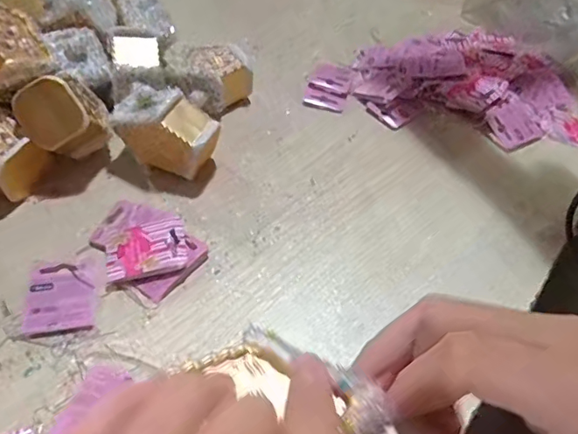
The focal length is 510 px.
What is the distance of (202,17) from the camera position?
631 mm

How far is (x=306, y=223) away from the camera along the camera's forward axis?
43.4 centimetres

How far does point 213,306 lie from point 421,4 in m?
0.542

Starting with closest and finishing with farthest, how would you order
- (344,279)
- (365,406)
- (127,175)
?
(365,406), (344,279), (127,175)

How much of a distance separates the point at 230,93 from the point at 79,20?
0.158 m

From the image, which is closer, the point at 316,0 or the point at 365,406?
the point at 365,406

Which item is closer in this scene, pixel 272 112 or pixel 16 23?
pixel 16 23

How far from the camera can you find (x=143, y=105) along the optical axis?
0.419m

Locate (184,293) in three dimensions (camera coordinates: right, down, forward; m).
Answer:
(-0.077, 0.057, 0.382)

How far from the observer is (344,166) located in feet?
1.574

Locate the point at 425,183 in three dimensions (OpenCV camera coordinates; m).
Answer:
(0.128, -0.032, 0.470)

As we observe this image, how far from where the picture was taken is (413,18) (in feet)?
2.213

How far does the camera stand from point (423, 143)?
52.5cm

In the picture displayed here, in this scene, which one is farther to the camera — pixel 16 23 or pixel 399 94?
pixel 399 94

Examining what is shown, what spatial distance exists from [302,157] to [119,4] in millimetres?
241

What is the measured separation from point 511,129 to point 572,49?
226mm

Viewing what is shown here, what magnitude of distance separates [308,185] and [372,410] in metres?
0.317

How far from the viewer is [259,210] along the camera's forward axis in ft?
1.440

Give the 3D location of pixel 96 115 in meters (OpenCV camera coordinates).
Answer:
(-0.165, -0.088, 0.448)

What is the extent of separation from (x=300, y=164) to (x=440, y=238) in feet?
0.480

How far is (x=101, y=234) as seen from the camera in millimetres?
402

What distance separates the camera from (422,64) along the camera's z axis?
56.1 cm

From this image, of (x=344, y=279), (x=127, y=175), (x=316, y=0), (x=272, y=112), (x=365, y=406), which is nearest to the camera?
(x=365, y=406)
